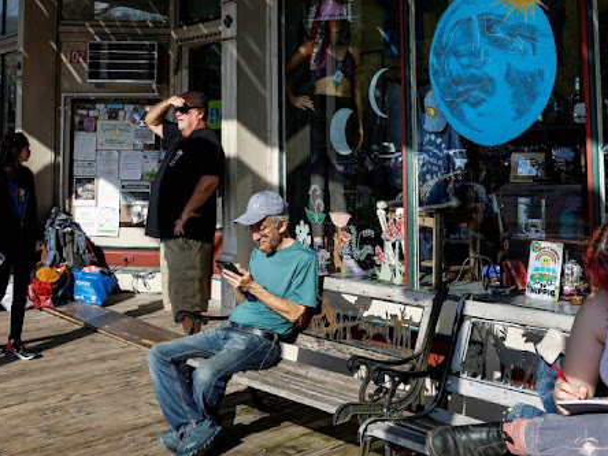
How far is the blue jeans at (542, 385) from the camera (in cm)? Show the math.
Opposite edges: (561, 354), (524, 418)
Real size ≈ 29.6 cm
Size in pixels = √((561 − 524)² + (418 − 354)²) = 74 px
Focal length ≈ 750 px
Distance from the camera = focal length × real size / size in pixels = 750 × 29.6 / 74 = 300.0 cm
